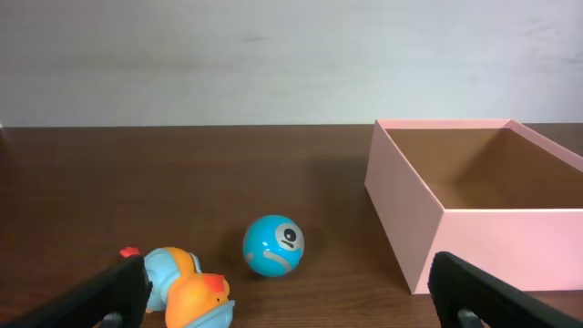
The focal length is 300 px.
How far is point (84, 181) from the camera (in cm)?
43.0
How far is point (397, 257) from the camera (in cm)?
30.8
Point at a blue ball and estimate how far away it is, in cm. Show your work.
Pixel: (274, 236)
Edge pixels: (273, 215), (273, 276)
Apparent size = 276 - 215 = 61 px
Physical size ≈ 5.4 cm
Depth = focal length · physical size / apparent size = 300 · 5.4 / 61 = 26.6 cm
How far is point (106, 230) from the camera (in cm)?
34.4
